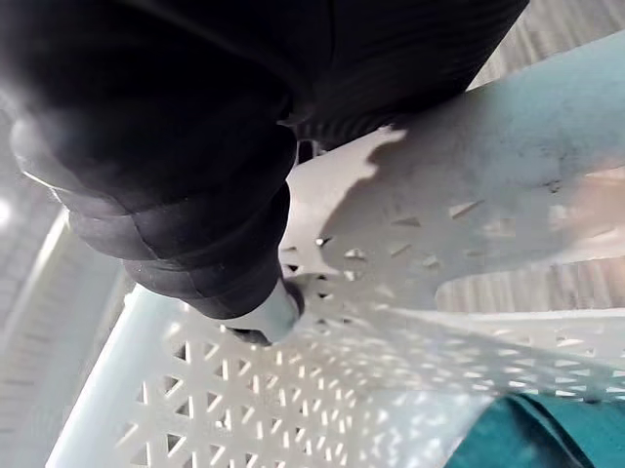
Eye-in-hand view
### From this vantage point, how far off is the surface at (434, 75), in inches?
I'd say 2.7 inches.

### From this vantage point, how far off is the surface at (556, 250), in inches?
I'd say 3.1 inches.

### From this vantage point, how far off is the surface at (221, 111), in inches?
I'd say 1.8 inches.

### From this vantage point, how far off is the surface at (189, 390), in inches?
I'd say 4.7 inches.

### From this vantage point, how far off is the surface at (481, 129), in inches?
I'd say 2.8 inches.

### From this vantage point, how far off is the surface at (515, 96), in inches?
I'd say 2.6 inches.

